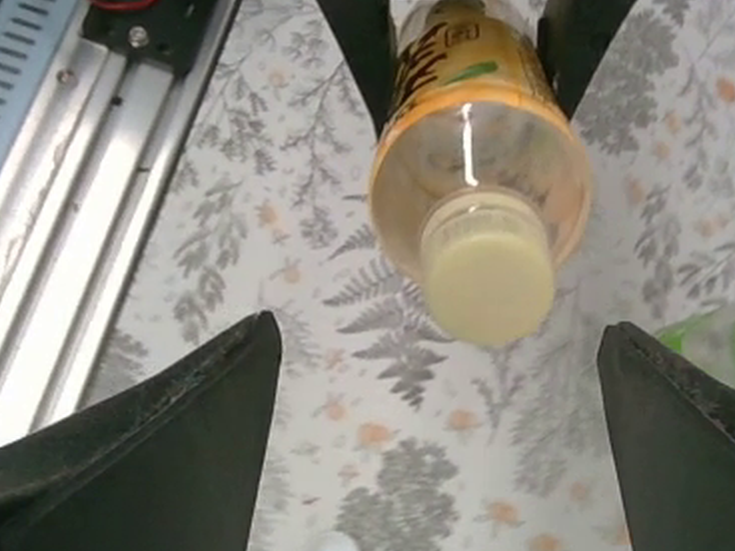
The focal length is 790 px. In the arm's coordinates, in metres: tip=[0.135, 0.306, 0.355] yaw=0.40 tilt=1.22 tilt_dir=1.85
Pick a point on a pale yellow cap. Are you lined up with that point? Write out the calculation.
Pale yellow cap: pixel (492, 276)
Where the gripper would land if it went straight down: (257, 450)
Offset right in the image ~ 0.017 m
Offset up in the image ~ 0.018 m
Image right, in the arm's axes = (cos(yaw), sin(yaw)) = (cos(0.40), sin(0.40)) = (0.921, 0.389)
Image up, in the arm's axes = (-sin(yaw), cos(yaw)) = (-0.389, 0.921)
Move = offset right * image right + offset up * image up = 0.017 * (0.921, 0.389) + 0.018 * (-0.389, 0.921) = (0.009, 0.023) m
Target = tip + move = (0.135, 0.306) + (0.009, 0.023) = (0.144, 0.329) m
Length of the move = sqrt(0.009**2 + 0.023**2) = 0.025 m
Lined up (within 0.02 m)? 0.025 >= 0.02, so no
